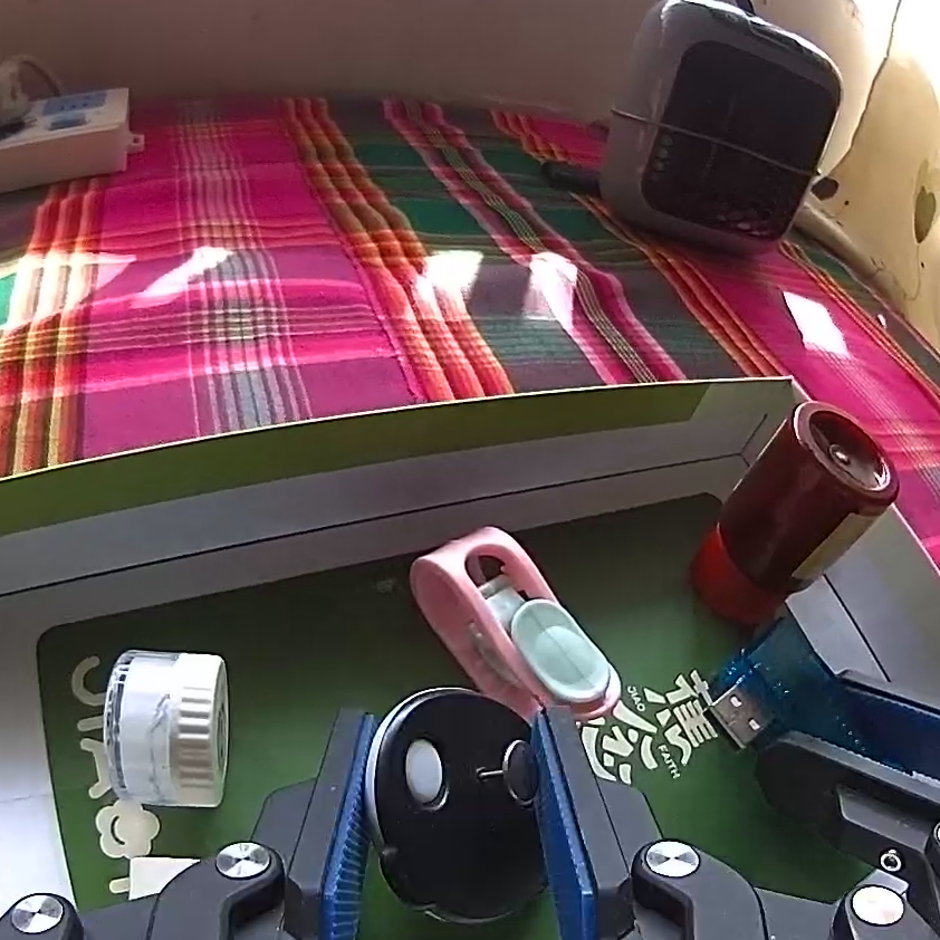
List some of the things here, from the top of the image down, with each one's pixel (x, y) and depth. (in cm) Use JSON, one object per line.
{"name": "dark red bottle", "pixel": [822, 480], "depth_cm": 13.1}
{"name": "pink correction tape", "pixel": [480, 593], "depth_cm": 13.8}

